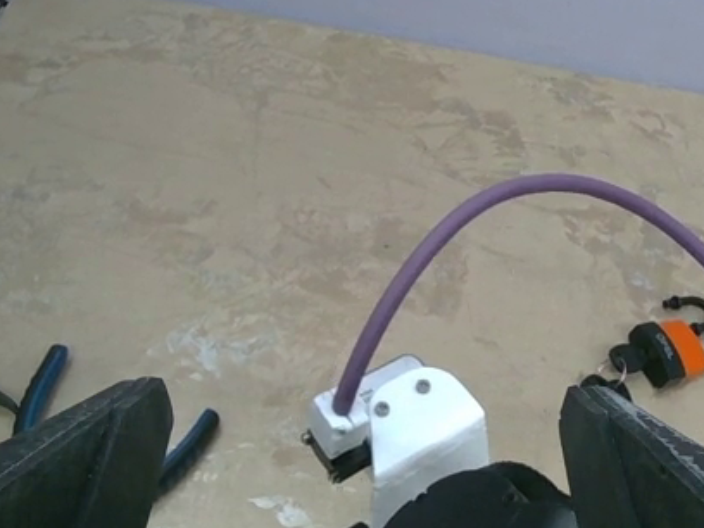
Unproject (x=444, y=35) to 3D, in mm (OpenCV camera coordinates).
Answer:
(87, -213, 692)

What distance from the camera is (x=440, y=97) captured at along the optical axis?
2.154ft

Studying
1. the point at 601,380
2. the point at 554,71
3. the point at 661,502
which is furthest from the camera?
the point at 554,71

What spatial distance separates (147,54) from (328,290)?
27.5 cm

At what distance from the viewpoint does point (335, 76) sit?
0.653 meters

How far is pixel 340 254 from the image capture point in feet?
1.785

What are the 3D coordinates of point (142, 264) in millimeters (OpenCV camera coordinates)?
(-142, 1, 518)

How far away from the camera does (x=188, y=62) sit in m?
0.641

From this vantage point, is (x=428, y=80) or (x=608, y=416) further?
(x=428, y=80)

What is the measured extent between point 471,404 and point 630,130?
46.8 cm

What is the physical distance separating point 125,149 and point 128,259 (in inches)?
4.04

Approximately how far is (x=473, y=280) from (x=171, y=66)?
0.311 meters

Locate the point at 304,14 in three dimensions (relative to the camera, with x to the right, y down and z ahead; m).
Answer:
(-0.042, -0.228, 0.690)

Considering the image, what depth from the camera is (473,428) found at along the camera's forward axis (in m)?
0.278

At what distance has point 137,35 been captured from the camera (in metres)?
0.651

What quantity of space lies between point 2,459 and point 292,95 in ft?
1.831

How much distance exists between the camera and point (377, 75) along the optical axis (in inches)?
26.05

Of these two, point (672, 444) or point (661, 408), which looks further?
point (661, 408)

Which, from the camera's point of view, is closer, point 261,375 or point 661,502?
point 661,502

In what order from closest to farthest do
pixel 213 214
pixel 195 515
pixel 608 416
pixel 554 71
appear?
pixel 608 416, pixel 195 515, pixel 213 214, pixel 554 71

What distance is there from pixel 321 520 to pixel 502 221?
27.2cm

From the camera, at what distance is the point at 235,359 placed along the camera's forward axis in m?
0.484

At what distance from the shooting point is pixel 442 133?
2.066 feet
